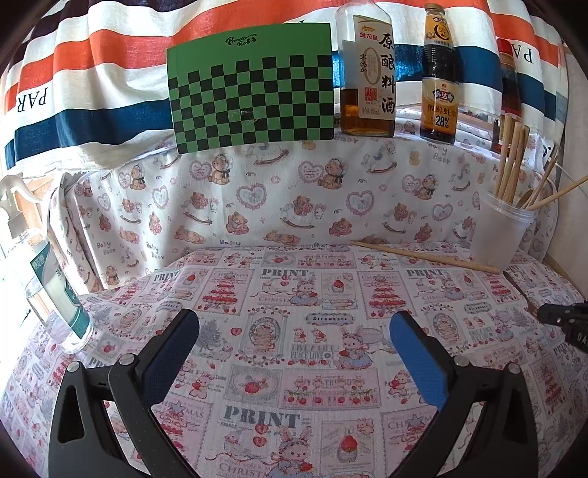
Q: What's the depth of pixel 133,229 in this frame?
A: 29.7 cm
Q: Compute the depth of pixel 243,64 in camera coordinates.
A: 16.4 cm
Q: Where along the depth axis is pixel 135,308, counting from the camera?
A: 23.2 cm
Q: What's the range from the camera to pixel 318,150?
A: 23.5 cm
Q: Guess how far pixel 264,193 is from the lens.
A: 26.1 cm
